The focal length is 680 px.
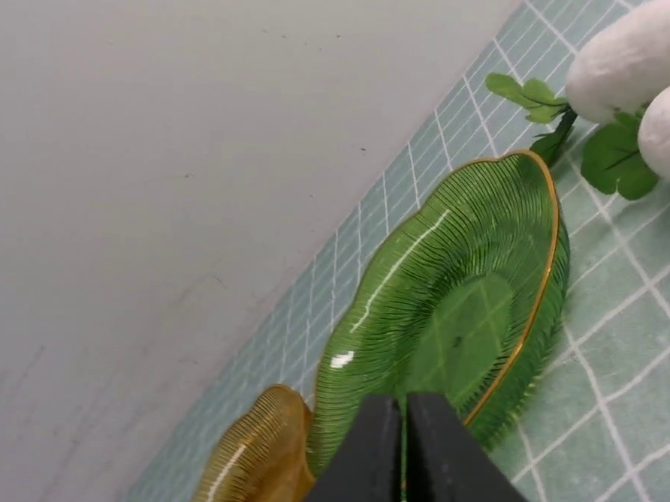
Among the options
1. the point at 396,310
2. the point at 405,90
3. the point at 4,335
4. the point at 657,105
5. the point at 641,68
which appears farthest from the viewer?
the point at 4,335

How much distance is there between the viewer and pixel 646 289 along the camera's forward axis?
0.321m

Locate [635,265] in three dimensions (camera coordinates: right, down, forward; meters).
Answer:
(0.152, 0.007, 0.337)

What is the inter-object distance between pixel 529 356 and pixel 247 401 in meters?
0.522

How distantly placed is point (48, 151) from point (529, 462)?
2.234 ft

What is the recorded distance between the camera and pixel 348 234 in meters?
0.788

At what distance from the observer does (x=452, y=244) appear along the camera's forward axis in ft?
1.658

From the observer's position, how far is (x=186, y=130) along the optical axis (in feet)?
2.611

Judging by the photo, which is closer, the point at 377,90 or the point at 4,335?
the point at 377,90

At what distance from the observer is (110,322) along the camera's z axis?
940mm

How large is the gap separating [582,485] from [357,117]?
0.556 metres

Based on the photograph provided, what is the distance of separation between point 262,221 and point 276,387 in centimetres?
31.4

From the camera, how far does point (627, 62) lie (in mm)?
365

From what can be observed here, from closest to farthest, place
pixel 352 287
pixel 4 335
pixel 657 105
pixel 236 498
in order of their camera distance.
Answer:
1. pixel 657 105
2. pixel 236 498
3. pixel 352 287
4. pixel 4 335

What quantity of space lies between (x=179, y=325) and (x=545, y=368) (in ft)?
2.198

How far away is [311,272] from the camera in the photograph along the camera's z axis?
32.77 inches

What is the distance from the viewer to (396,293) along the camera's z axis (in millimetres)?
523

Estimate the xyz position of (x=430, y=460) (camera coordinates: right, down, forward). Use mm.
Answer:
(13, 28, 90)

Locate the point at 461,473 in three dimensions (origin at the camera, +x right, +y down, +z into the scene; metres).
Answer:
(0.016, 0.028, 0.086)

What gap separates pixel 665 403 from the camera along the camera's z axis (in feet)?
0.909

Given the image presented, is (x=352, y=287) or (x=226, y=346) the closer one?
(x=352, y=287)

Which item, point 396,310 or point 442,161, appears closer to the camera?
point 396,310

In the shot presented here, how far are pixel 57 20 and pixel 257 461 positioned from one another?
0.496m
